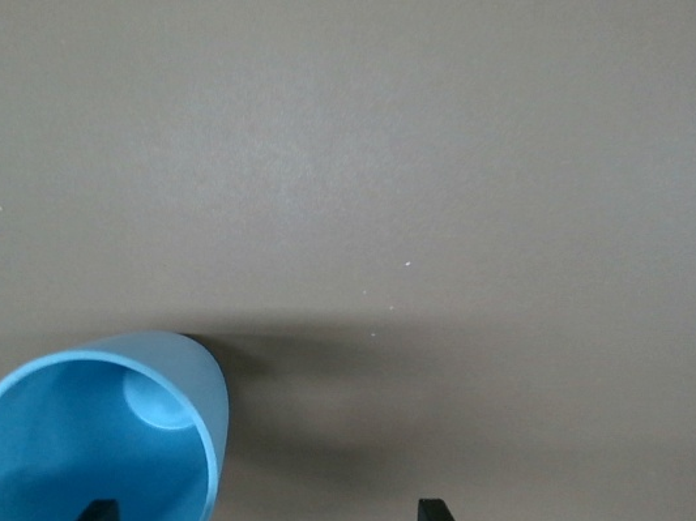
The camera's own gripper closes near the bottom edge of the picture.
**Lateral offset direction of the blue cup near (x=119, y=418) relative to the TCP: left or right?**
Left

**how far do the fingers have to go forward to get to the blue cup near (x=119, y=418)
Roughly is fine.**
Approx. 0.08 m

